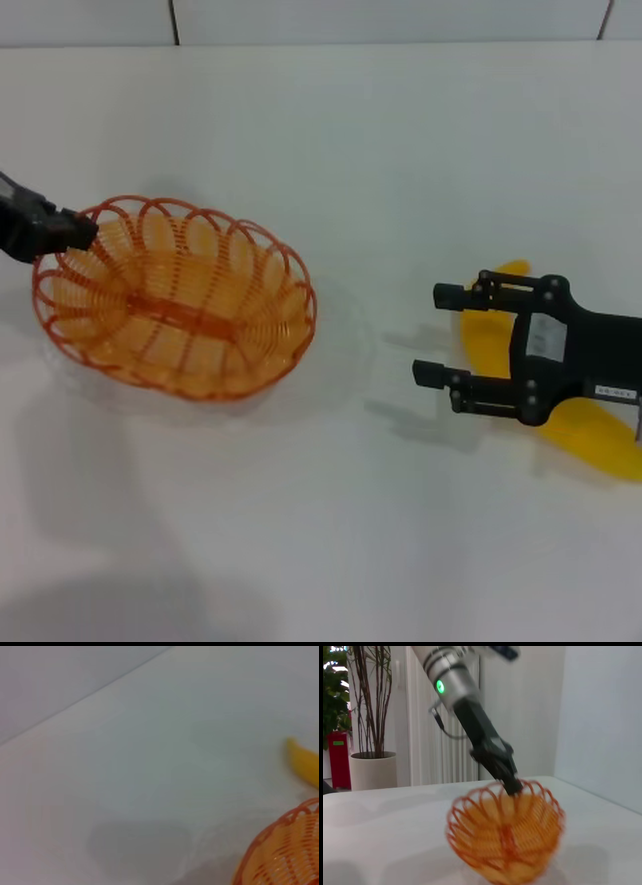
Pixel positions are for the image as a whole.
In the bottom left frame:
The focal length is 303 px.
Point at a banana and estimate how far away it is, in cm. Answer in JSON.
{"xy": [304, 763], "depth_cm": 40.8}
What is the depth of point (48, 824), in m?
0.328
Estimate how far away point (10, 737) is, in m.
0.408
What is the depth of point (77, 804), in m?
0.350
